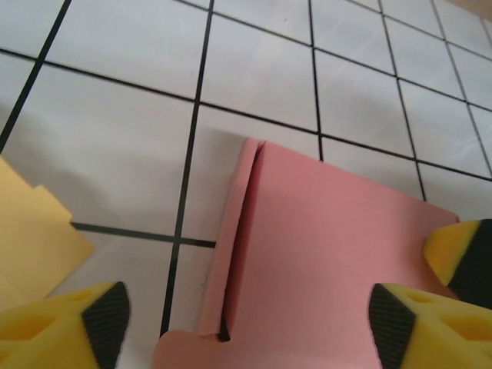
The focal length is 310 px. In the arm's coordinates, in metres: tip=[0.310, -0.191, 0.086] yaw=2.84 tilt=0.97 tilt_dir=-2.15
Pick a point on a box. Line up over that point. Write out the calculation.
Box: at (330, 254)
Where the gripper would land: (209, 307)
Offset right in the image ≈ 0.061 m
Offset up in the image ≈ 0.026 m
Image right, in the arm's axes = (cos(yaw), sin(yaw)) = (cos(2.84), sin(2.84)) = (-0.955, 0.297)
Image up, in the arm's axes = (-sin(yaw), cos(yaw)) = (-0.297, -0.955)
Move = offset right × image right + offset up × image up = 0.061 × (-0.955, 0.297) + 0.026 × (-0.297, -0.955) = (-0.066, -0.007) m
Goal = tip + move = (0.310, -0.191) + (-0.066, -0.007) = (0.244, -0.198) m
Length of the move = √((-0.066)² + (-0.007)²) = 0.066 m
Lined up to begin with (within 0.02 m)? 0.066 ≥ 0.02, so no
